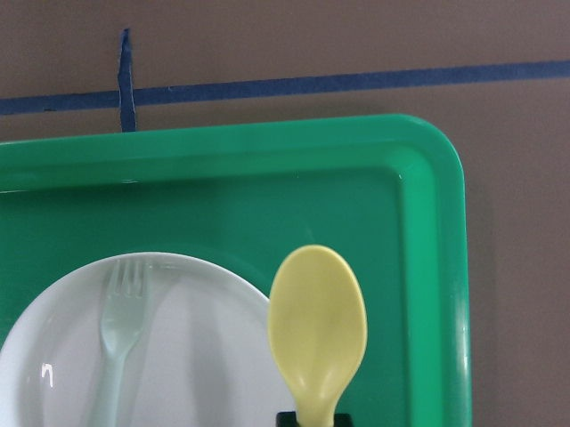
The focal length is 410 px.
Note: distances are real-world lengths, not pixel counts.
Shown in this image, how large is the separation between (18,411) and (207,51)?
23.2 centimetres

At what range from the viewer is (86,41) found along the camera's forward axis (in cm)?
24.3

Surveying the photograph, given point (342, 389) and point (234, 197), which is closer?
point (342, 389)

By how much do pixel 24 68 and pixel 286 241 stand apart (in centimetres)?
18.6

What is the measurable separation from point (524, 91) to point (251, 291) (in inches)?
7.82

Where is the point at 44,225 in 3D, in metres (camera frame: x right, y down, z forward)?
(-0.143, 0.006, 0.246)

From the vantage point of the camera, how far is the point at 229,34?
9.58 inches

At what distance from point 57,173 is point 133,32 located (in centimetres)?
9.3

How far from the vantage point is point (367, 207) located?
24.6cm

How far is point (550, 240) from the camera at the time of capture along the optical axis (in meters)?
0.25

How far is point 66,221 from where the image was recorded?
24.6 cm

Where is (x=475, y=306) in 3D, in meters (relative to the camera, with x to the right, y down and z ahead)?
(0.114, 0.055, 0.250)

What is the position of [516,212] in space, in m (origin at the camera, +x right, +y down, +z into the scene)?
(0.138, -0.002, 0.248)

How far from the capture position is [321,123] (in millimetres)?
209

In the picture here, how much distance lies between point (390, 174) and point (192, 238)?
123mm

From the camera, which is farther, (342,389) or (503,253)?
(503,253)

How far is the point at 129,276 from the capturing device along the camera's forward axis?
0.780 feet

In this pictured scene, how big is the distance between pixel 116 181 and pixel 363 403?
198 millimetres

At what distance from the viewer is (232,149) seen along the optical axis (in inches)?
8.40

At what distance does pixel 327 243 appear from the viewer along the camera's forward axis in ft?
0.81

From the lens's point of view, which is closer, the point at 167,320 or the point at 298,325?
the point at 298,325
